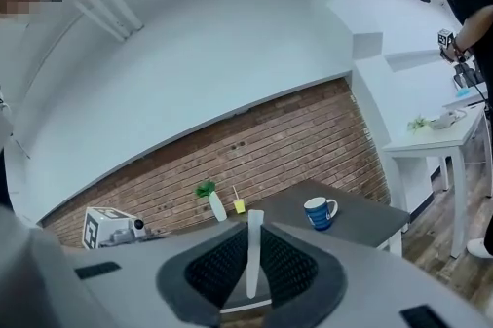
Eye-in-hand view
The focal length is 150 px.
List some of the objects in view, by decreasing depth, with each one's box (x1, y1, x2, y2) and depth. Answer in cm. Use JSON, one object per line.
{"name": "white vase", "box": [209, 192, 227, 222], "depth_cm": 93.8}
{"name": "green plant", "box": [195, 181, 215, 198], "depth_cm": 93.8}
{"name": "blue striped mug", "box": [304, 197, 338, 231], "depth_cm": 42.0}

